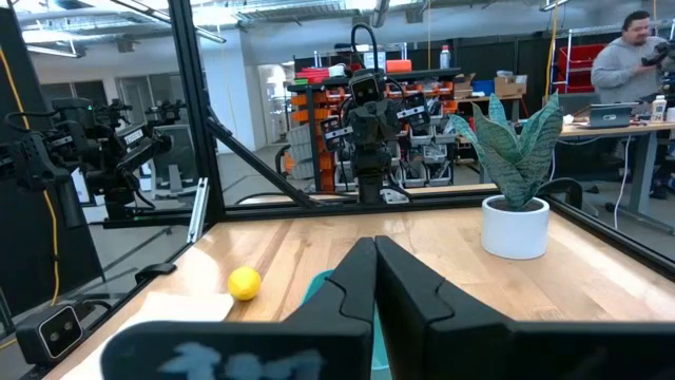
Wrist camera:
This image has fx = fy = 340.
farther from camera: the point at (x=237, y=252) or the point at (x=159, y=70)? Answer in JSON.
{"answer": "point at (x=159, y=70)"}

Tell me how far into the scene the point at (x=560, y=169) sits, measured from the camera. In cm, please. Answer in JSON.
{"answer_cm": 259}

Between the point at (x=560, y=169) and the point at (x=159, y=70), what's the distance? In cm, please. Answer in JSON.
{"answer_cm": 508}

At what distance from the camera does the point at (x=336, y=25) appear? In cm, please. Answer in JSON.
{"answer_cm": 498}

